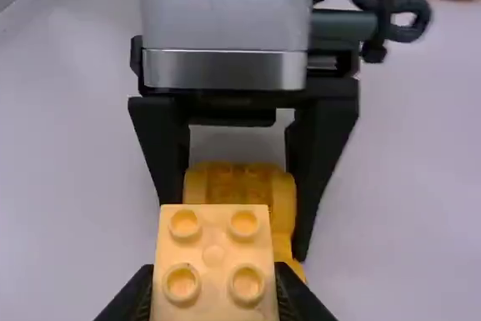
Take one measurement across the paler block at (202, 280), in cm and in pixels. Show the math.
Real size ≈ 3.1 cm
Edge pixels: (152, 280), (275, 280)
Apparent size = 275 - 152 = 123 px
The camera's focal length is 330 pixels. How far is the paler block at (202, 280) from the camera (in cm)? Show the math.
Depth = focal length * real size / apparent size = 330 * 3.1 / 123 = 8.3 cm
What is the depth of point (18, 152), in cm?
21.0
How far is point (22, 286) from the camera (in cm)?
16.1
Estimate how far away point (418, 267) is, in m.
0.175
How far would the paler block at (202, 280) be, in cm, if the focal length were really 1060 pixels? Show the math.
Depth = focal length * real size / apparent size = 1060 * 3.1 / 123 = 26.7 cm
